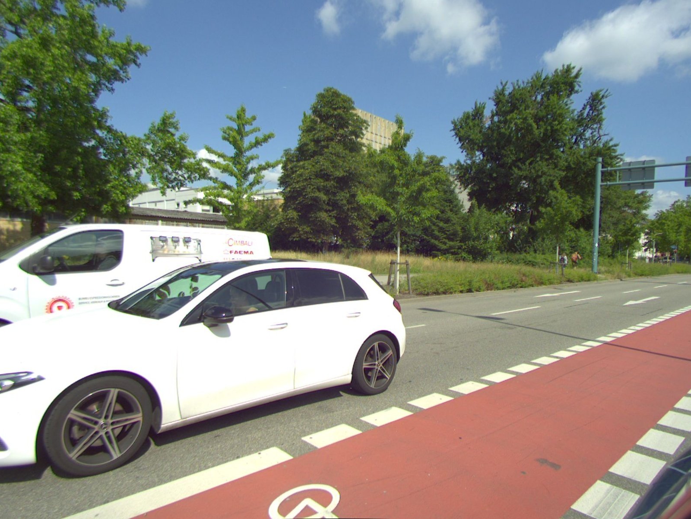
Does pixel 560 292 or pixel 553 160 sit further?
pixel 553 160

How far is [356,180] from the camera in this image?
26.5m

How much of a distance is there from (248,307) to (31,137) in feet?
48.0

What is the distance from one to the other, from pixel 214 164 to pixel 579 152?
32.6m

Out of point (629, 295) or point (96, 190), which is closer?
point (96, 190)

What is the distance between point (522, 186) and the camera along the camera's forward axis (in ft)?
127

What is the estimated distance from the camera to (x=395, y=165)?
14.4 metres

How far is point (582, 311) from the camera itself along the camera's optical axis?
12276mm

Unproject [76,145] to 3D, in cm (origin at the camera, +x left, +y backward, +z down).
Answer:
(995, -1558, -405)

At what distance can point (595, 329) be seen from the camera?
9.34 meters

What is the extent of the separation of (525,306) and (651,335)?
4.47 metres

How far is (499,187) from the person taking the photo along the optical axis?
4534 cm

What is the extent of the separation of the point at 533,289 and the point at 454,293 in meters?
5.92

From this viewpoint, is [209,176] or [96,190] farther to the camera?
[209,176]

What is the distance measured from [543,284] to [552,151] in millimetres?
21083

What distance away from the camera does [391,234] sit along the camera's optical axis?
3625 cm

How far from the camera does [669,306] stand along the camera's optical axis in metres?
14.0

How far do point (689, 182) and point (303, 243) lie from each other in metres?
25.4

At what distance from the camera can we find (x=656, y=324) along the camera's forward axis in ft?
33.2

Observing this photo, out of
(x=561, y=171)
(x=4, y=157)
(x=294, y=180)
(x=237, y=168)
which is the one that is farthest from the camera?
(x=561, y=171)

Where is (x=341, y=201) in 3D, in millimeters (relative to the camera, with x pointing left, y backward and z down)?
(270, -25970, -3381)

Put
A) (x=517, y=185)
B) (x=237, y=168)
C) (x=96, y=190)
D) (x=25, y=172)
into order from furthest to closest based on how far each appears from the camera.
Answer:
1. (x=517, y=185)
2. (x=237, y=168)
3. (x=96, y=190)
4. (x=25, y=172)

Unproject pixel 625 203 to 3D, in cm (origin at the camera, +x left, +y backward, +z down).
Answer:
(-3399, -5272, -648)
